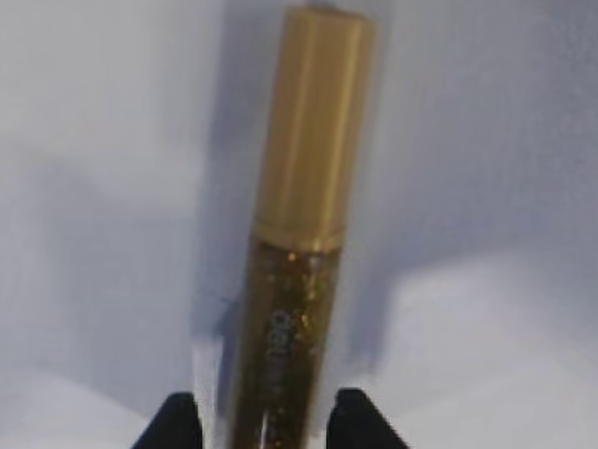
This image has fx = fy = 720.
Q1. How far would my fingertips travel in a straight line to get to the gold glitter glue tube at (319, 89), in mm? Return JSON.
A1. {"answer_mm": 54}

